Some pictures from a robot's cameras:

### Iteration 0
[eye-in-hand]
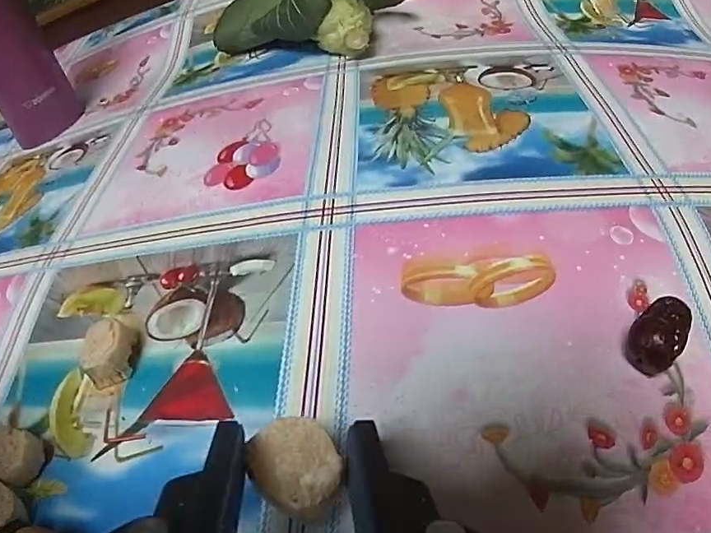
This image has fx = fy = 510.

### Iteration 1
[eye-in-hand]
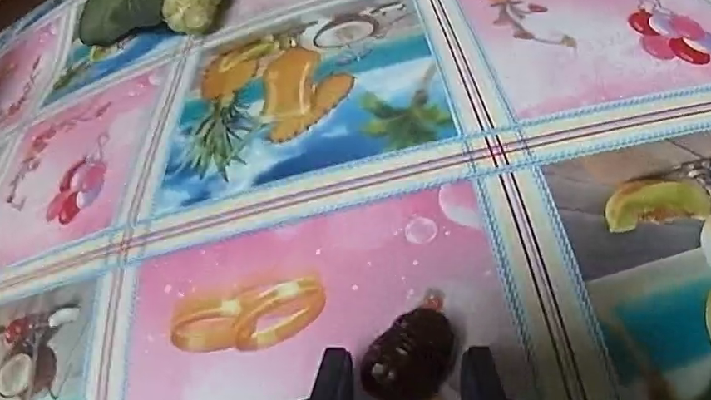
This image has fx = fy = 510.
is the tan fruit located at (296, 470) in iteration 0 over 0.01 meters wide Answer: Yes
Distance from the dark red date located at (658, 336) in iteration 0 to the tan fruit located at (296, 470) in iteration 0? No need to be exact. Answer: I get 0.11 meters.
